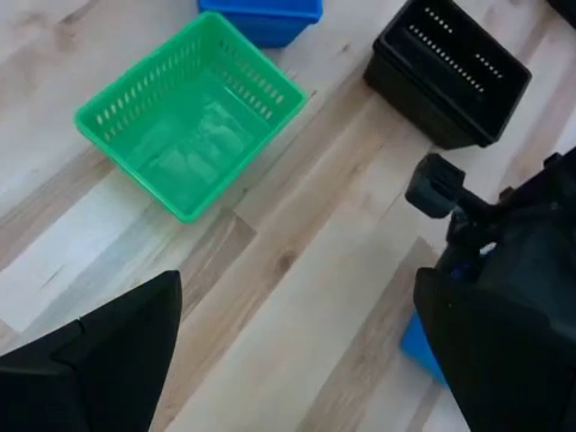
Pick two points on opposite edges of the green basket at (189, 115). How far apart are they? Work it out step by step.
Actual size ≈ 12.4 cm
Edges: (139, 62), (246, 163)
Size in pixels = sqrt((246 - 139)^2 + (163 - 62)^2) = 147 px
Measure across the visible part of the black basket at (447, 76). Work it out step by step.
Actual size ≈ 12.4 cm
Edges: (409, 119), (485, 32)
Size in pixels = sqrt((485 - 409)^2 + (119 - 32)^2) = 116 px
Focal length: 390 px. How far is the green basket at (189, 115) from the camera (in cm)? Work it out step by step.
Depth = focal length * actual size / size in pixels = 390 * 12.4 / 147 = 32.9 cm
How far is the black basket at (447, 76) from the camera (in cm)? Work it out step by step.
Depth = focal length * actual size / size in pixels = 390 * 12.4 / 116 = 41.7 cm
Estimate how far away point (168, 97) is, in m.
0.362
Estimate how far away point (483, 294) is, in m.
0.086
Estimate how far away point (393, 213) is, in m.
0.410
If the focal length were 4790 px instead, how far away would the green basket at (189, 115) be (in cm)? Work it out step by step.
Depth = focal length * actual size / size in pixels = 4790 * 12.4 / 147 = 404.1 cm
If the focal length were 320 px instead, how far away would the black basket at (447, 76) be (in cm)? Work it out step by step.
Depth = focal length * actual size / size in pixels = 320 * 12.4 / 116 = 34.2 cm
